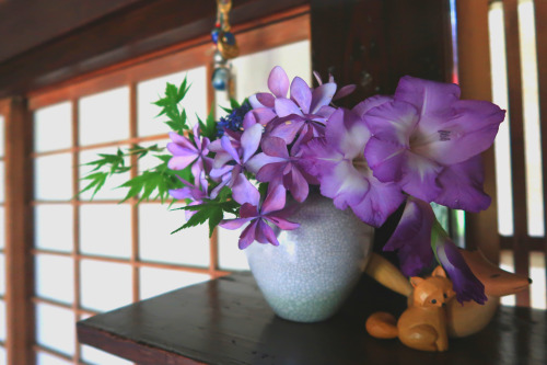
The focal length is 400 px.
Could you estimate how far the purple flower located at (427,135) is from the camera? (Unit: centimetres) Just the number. 30.1
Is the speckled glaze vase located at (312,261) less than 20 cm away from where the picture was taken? no
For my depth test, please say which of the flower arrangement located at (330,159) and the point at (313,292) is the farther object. point at (313,292)
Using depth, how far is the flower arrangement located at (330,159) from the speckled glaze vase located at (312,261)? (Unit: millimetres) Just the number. 109
